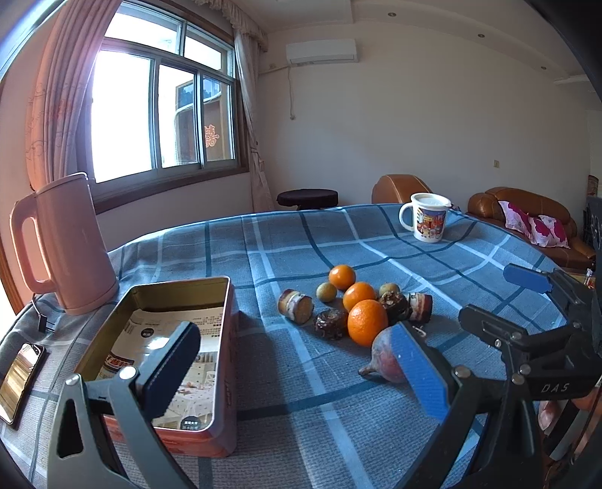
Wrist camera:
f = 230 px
I'm wondering how far the reddish round fruit @ (386, 357) is from the surface at (210, 382).
A. 249 mm
B. 154 mm
B
Is the printed mug @ (427, 222) nearer than 300 mm to the camera or not?
A. Yes
B. No
B
Tell me the distance from the viewpoint to the surface at (210, 382).
A. 178 mm
B. 90 mm
C. 45 mm
A
which is deeper the reddish round fruit @ (386, 357) or the biggest @ (367, 322)
A. the biggest
B. the reddish round fruit
A
Is the open pink tin @ (141, 335) or is the surface at (400, 95) the farther one from the camera?
A. the open pink tin @ (141, 335)
B. the surface at (400, 95)
B
